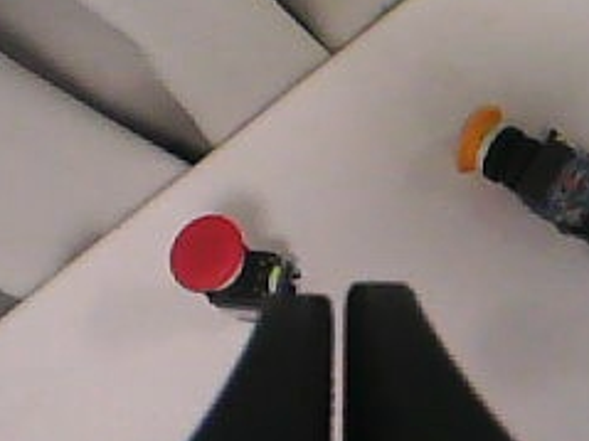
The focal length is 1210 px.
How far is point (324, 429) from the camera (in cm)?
9.2
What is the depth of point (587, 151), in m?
0.576
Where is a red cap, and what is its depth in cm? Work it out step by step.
Position in the image: (208, 247)
Edge pixels: (208, 215), (208, 291)
Span in pixels = 291 - 215 = 76 px
Physical span ≈ 3.6 cm
Distance = focal length · physical span / span in pixels = 1210 · 3.6 / 76 = 57.3 cm
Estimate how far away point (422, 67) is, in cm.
66.5
